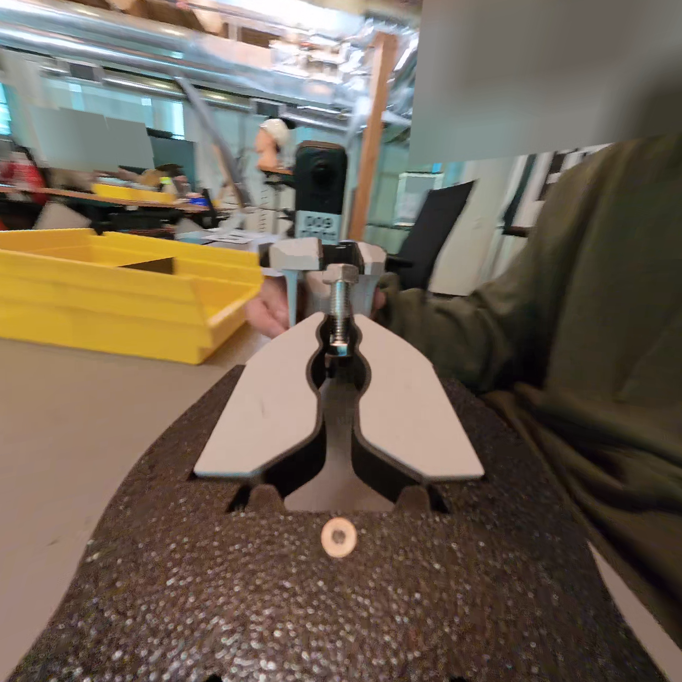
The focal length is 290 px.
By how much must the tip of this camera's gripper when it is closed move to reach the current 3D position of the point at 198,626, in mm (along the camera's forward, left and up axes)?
(-103, 19, -50)

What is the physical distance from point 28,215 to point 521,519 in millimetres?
4915

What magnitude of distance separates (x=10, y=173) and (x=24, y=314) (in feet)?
13.466

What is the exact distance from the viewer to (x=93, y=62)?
184.29 inches

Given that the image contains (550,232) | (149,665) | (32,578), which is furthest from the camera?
(550,232)

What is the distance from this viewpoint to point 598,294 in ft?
0.807

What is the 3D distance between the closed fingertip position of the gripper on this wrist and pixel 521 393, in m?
0.276

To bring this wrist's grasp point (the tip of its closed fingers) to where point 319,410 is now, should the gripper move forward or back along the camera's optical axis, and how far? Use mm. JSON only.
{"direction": "back", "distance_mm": 66}

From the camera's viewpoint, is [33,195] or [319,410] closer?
[319,410]

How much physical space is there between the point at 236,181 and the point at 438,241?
2.693 feet

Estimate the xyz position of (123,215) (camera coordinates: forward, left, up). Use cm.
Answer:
(276.5, 210.3, 121.0)

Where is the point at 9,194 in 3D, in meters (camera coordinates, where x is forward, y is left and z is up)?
(3.116, 3.607, 1.595)

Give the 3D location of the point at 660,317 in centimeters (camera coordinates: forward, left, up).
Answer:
(21.3, -23.8, 1.7)

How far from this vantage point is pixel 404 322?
350mm

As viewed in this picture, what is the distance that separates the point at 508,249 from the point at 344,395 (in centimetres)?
396.5

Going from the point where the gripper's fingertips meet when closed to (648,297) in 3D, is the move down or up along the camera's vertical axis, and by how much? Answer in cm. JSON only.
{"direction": "up", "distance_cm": 2.2}

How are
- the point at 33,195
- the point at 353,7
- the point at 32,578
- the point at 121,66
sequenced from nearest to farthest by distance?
the point at 32,578 → the point at 353,7 → the point at 33,195 → the point at 121,66

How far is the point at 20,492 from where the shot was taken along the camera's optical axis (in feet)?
0.563

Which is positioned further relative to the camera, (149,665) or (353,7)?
(353,7)

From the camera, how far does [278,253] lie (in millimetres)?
156

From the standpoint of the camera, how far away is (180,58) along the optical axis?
445.6 centimetres

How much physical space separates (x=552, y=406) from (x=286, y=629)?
0.304 meters

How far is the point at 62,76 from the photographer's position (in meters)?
4.993

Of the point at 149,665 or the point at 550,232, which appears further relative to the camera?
the point at 550,232

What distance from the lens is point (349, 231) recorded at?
4180mm

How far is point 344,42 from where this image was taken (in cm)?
325.7

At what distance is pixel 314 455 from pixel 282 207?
16.109ft
